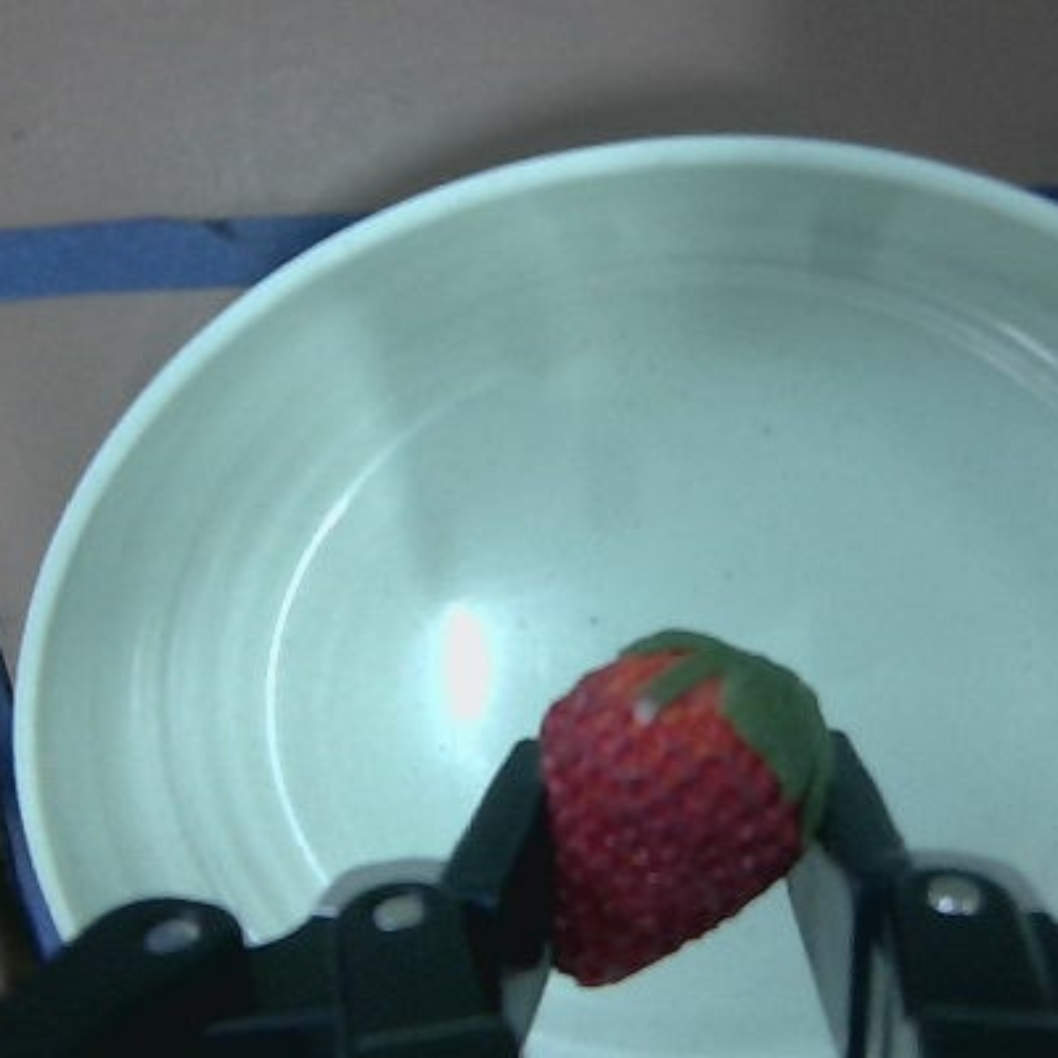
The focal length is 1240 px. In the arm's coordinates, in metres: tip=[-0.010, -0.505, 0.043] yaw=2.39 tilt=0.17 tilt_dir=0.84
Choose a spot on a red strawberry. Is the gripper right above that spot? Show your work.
Red strawberry: at (673, 802)
Spot straight below the gripper: (677, 803)
Offset right in the image ≈ -0.002 m
Offset up in the image ≈ 0.016 m
Image right, in the arm's axes = (cos(yaw), sin(yaw)) = (cos(2.39), sin(2.39)) = (-0.731, 0.683)
Image up, in the arm's axes = (-sin(yaw), cos(yaw)) = (-0.683, -0.731)
Move = offset right × image right + offset up × image up = -0.002 × (-0.731, 0.683) + 0.016 × (-0.683, -0.731) = (-0.009, -0.013) m
Target = tip + move = (-0.010, -0.505) + (-0.009, -0.013) = (-0.019, -0.518) m
Length of the move = √((-0.009)² + (-0.013)²) = 0.016 m
Lined up (within 0.02 m)? 0.016 < 0.02, so yes
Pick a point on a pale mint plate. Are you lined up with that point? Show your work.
Pale mint plate: at (249, 403)
Spot straight below the gripper: (677, 803)
Offset right in the image ≈ -0.056 m
Offset up in the image ≈ 0.047 m
Image right, in the arm's axes = (cos(yaw), sin(yaw)) = (cos(2.39), sin(2.39)) = (-0.731, 0.683)
Image up, in the arm's axes = (-sin(yaw), cos(yaw)) = (-0.683, -0.731)
Move = offset right × image right + offset up × image up = -0.056 × (-0.731, 0.683) + 0.047 × (-0.683, -0.731) = (0.009, -0.073) m
Target = tip + move = (-0.010, -0.505) + (0.009, -0.073) = (-0.001, -0.578) m
Length of the move = √(0.009² + (-0.073)²) = 0.074 m
Lined up (within 0.02 m)? 0.074 ≥ 0.02, so no
